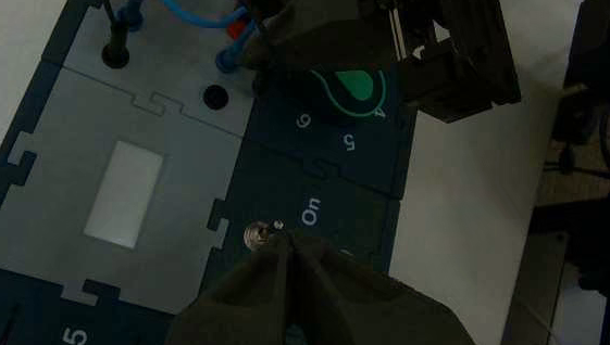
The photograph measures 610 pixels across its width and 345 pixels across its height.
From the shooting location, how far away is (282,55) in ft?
0.686

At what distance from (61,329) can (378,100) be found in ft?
0.667

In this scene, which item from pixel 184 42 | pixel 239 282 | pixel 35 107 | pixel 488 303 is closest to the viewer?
pixel 239 282

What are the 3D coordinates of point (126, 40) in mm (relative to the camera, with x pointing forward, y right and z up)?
(235, -92, 68)

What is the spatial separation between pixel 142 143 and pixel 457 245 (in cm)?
30.1

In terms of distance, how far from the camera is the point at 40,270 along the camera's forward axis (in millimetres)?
199

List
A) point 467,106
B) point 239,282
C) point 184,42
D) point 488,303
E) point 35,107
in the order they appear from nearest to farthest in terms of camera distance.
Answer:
point 239,282, point 467,106, point 35,107, point 184,42, point 488,303

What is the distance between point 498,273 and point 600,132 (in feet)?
0.499

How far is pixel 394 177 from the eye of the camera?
299 millimetres

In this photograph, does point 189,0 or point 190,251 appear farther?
point 189,0

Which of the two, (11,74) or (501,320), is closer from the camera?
(11,74)

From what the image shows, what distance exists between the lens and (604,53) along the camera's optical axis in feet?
1.360

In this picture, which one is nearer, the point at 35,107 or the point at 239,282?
the point at 239,282

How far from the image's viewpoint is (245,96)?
0.858 ft

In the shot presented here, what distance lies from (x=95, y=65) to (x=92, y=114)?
0.026 m

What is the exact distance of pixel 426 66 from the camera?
154 mm

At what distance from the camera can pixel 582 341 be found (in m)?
0.575

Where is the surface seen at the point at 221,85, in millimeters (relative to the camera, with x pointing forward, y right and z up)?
(256, -46, 48)

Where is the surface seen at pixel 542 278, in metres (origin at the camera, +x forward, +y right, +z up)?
(0.603, 0.287, -0.130)

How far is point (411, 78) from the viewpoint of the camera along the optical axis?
158mm

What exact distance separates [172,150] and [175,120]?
0.016m

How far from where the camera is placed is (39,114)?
0.691ft

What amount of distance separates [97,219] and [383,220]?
163 millimetres
